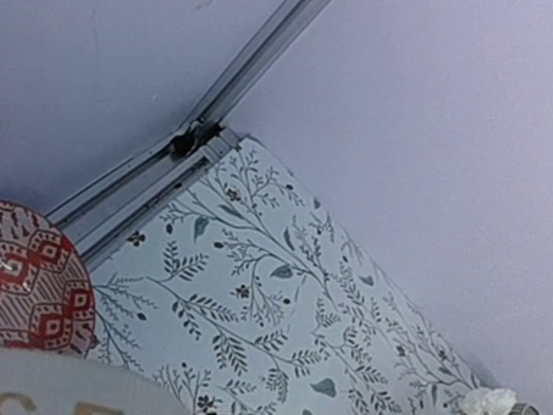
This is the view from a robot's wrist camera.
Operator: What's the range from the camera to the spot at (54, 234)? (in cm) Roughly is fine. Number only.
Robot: 27
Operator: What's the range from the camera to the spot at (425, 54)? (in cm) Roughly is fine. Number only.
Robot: 46
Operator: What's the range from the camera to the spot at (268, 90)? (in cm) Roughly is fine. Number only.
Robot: 54
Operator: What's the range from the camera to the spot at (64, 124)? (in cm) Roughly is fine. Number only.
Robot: 27
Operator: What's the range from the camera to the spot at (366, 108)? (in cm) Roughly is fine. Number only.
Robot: 51
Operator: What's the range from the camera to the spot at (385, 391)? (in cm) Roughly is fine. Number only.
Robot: 48
